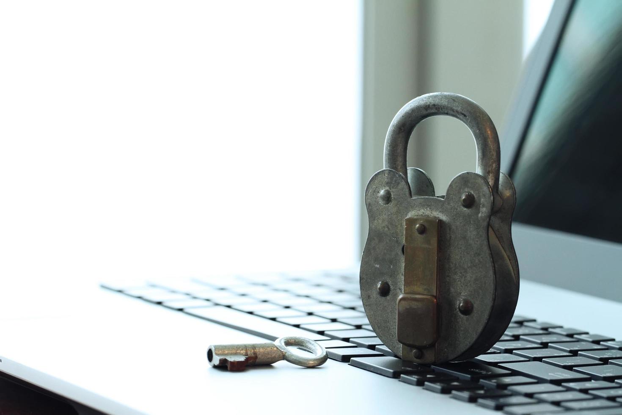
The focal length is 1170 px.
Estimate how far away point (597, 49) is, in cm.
60.6
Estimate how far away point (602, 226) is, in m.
0.57
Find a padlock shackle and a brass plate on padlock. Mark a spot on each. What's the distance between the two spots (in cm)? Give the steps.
Padlock shackle: at (449, 109), depth ≈ 43.6 cm
Brass plate on padlock: at (419, 287), depth ≈ 43.6 cm
Offset in the image plane ≈ 6.7 cm
Depth offset = 43.6 - 43.6 = 0.0 cm
Distance = sqrt(offset in the image plane^2 + depth offset^2) = sqrt(6.7^2 + 0.0^2) = 6.7 cm
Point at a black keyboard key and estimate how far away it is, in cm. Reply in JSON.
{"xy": [251, 323], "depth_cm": 52.3}
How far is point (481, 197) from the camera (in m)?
0.42
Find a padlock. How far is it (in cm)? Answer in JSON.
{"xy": [440, 246], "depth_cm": 43.4}
